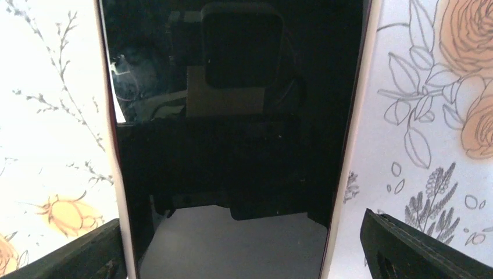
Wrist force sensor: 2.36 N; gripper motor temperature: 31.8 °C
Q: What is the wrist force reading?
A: 2.36 N
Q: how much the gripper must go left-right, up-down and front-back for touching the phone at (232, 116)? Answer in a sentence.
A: The fingertips need to go 0.3 inches to the left, 1.7 inches up and 0.3 inches forward.
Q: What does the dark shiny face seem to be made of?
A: It seems to be made of glass.
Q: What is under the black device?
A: A white floral-patterned surface.
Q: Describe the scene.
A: A glossy black device with a pale pinkish edge, like a phone or tablet, lies on a white surface printed with flowers and leaves. Its dark face shows blurry reflections from above. Dark gripper fingers poke in at the bottom left and right.
